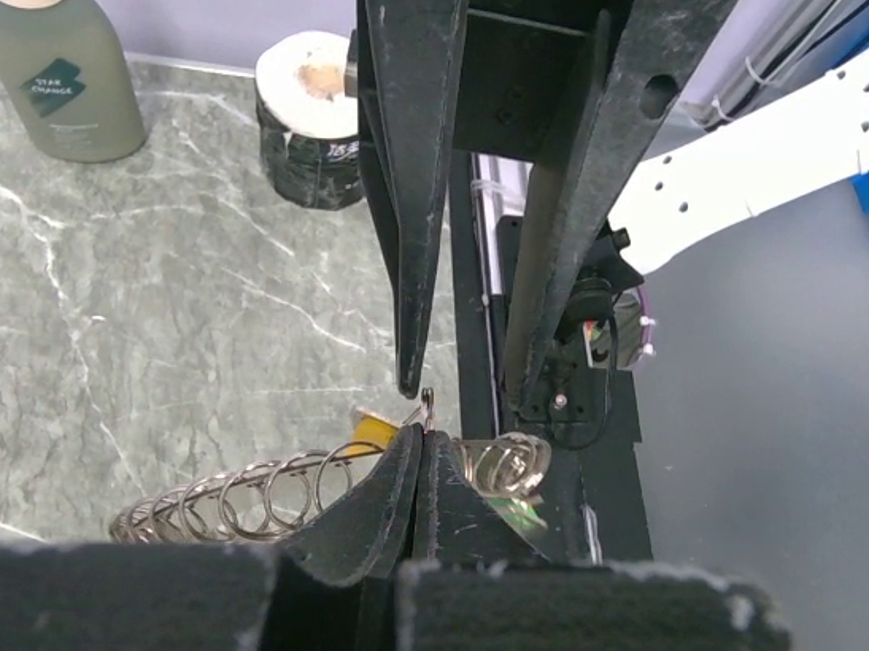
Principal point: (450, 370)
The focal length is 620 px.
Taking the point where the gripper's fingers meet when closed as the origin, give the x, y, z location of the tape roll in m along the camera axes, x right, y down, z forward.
(-0.101, -0.208, 0.305)
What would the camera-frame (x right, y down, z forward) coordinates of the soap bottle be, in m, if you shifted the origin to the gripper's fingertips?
(-0.259, -0.236, 0.256)
